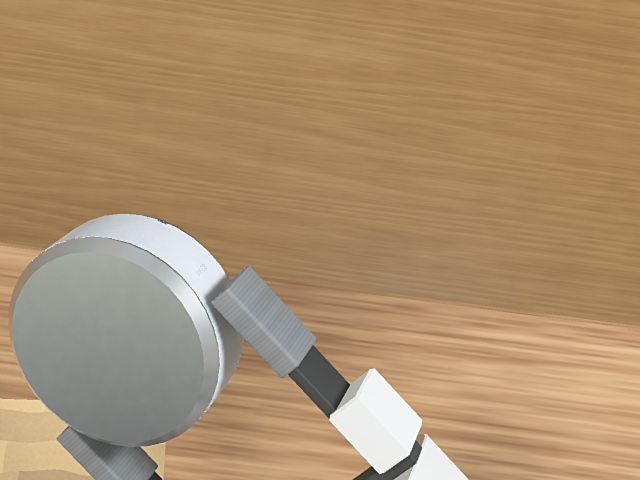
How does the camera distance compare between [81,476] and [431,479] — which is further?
[81,476]

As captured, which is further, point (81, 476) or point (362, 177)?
point (362, 177)

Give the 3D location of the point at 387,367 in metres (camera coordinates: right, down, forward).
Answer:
(0.032, 0.060, 0.540)

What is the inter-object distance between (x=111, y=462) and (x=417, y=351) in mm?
162

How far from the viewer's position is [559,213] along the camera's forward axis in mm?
1501

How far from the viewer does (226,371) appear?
0.424m

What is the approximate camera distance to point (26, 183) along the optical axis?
1.474m

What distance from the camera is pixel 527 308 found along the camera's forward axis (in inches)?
58.31

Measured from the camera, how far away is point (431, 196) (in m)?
1.497

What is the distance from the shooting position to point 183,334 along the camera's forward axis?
407 mm

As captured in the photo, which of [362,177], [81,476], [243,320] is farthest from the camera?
[362,177]

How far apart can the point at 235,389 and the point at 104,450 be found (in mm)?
98

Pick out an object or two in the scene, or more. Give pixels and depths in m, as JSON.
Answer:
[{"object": "can", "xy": [124, 330], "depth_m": 0.413}]

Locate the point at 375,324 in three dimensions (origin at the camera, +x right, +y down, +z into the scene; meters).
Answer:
(0.026, 0.040, 0.543)

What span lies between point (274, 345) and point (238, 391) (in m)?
0.137

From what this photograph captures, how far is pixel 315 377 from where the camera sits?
41.2 cm

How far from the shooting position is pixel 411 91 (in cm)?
151.6

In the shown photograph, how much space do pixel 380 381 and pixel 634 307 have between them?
1.135m
